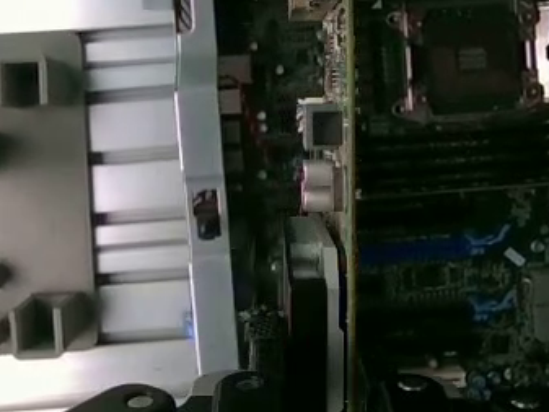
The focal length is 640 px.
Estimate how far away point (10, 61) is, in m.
0.376
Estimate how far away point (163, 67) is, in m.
0.418
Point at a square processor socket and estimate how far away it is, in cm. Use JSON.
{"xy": [469, 51], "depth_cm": 40.1}
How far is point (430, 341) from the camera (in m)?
0.407
